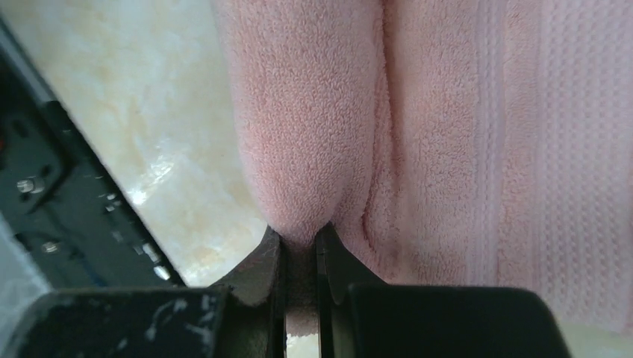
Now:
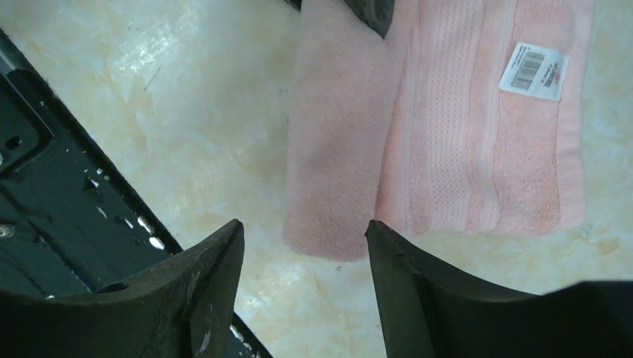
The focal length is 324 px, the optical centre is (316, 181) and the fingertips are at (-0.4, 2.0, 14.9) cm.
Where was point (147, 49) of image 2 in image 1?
[138, 69]
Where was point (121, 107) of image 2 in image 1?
[121, 131]
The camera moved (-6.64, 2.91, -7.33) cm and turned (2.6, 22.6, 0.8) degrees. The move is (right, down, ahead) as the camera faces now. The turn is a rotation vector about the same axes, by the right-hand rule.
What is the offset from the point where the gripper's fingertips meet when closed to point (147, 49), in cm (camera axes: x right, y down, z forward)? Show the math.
In image 1: (138, 69)
Lens distortion: small
Without the rotation = (138, 69) rotated by (-2.6, -22.6, -0.8) degrees = (-85, 49)
Shift in x = -85 - 147 = -232 px
Pixels from centre = -85 - 316 = -401 px
Depth = (focal length * move right - pixels from centre * move ahead) / shift = (324 * (-6.64) - (-401) * (-7.33)) / (-232) = (-2151.36 - 2939.33) / (-232) = -5090.69 / (-232) = 21.9 cm
Right of the camera: about -11.6 cm
Down from the camera: about -9.0 cm
From the fingertips = (right, down, depth) - fingertips = (-11.6, -9.0, 21.9) - (-0.4, 2.0, 14.9) = (-11.2, -11.0, 7.0) cm
Is that point where the fingertips would close? no
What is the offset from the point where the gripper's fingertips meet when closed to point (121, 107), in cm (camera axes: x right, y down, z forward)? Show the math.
In image 1: (121, 131)
Lens distortion: small
Without the rotation = (121, 131) rotated by (-2.6, -22.6, -0.8) degrees = (-122, 132)
Shift in x = -122 - 121 = -243 px
Pixels from centre = -122 - 316 = -438 px
Depth = (focal length * move right - pixels from centre * move ahead) / shift = (324 * (-6.64) - (-438) * (-7.33)) / (-243) = (-2151.36 - 3210.54) / (-243) = -5361.9 / (-243) = 22.1 cm
Right of the camera: about -13.5 cm
Down from the camera: about -5.1 cm
From the fingertips = (right, down, depth) - fingertips = (-13.5, -5.1, 22.1) - (-0.4, 2.0, 14.9) = (-13.1, -7.1, 7.2) cm
Is that point where the fingertips would close? no
